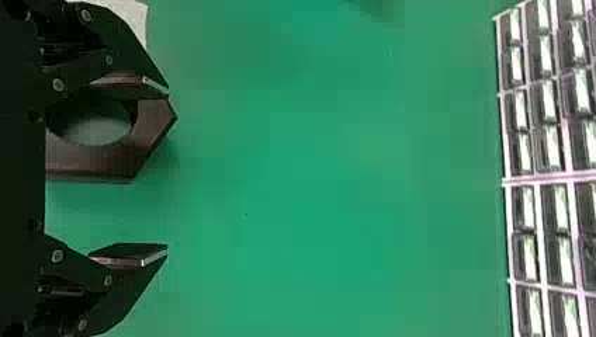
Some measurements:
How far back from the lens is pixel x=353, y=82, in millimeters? 356
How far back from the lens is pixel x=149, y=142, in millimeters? 193
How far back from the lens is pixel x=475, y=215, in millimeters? 468
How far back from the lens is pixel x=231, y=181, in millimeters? 262
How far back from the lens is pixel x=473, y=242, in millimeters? 456
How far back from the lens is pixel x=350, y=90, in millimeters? 352
